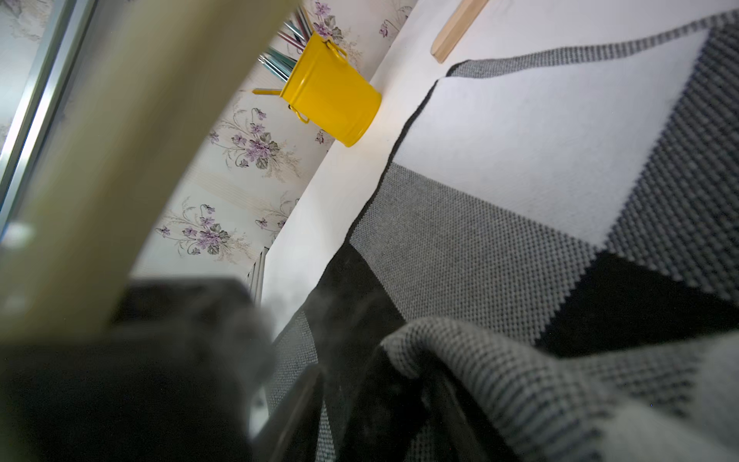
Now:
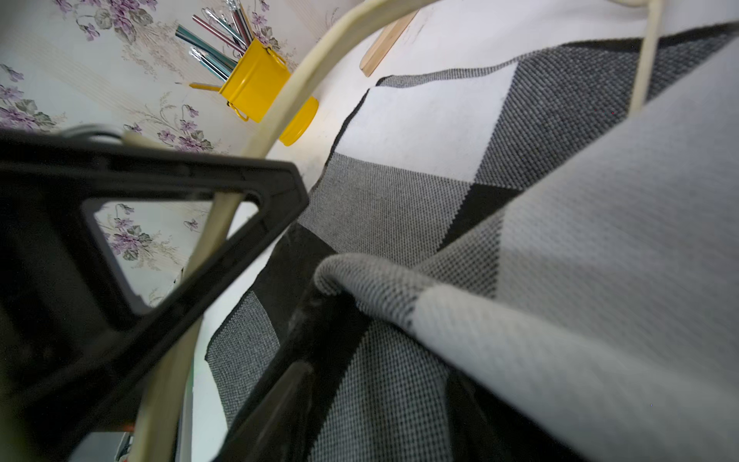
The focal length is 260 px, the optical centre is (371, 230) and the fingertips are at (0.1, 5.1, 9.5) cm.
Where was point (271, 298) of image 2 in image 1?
[316, 332]
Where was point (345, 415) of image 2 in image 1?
out of view
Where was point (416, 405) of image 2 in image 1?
out of view
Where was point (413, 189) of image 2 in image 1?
[494, 234]
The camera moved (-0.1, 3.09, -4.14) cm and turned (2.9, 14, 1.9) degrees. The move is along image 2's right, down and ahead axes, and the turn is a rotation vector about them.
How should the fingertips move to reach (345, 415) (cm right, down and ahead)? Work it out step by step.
Same point in image 1: out of view, so can't triangulate
Depth ≈ 10.9 cm
Right of the camera ≈ -1.1 cm
Down from the camera ≈ 7.3 cm
Offset = (right, down, depth) - fingertips = (-1.1, 7.3, 10.9) - (0.1, 5.1, 9.5) = (-1.2, 2.2, 1.4) cm
Between the fingers? no
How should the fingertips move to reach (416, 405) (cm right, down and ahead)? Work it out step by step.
Same point in image 1: out of view, so can't triangulate
Depth ≈ 9.6 cm
Right of the camera ≈ 1.7 cm
Down from the camera ≈ 6.0 cm
Offset = (right, down, depth) - fingertips = (1.7, 6.0, 9.6) - (0.1, 5.1, 9.5) = (1.6, 0.9, 0.1) cm
Between the fingers? yes
